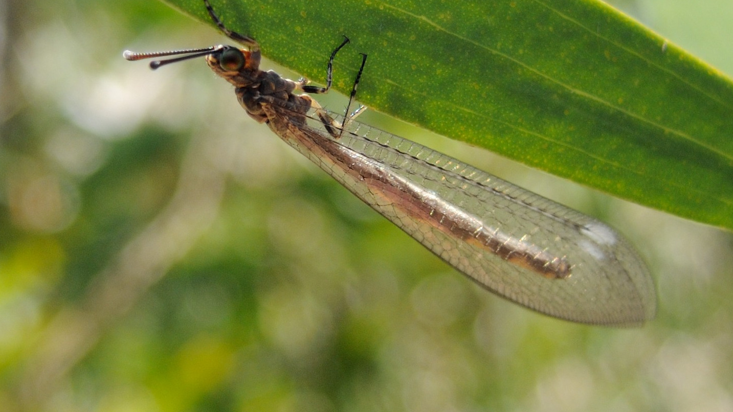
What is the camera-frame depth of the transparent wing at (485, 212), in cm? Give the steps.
Edge pixels: (267, 124), (655, 291)
Real span parallel to the image plane ≈ 3.3 cm
Span in pixels = √((655 − 267)² + (291 − 124)²) = 422 px
Focal length ≈ 660 px
Depth = focal length × real span / span in pixels = 660 × 3.3 / 422 = 5.2 cm
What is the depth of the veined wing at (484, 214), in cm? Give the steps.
Edge pixels: (266, 123), (653, 289)
Real span parallel to the image plane ≈ 3.2 cm
Span in pixels = √((653 − 266)² + (289 − 123)²) = 421 px
Depth = focal length × real span / span in pixels = 660 × 3.2 / 421 = 5.0 cm
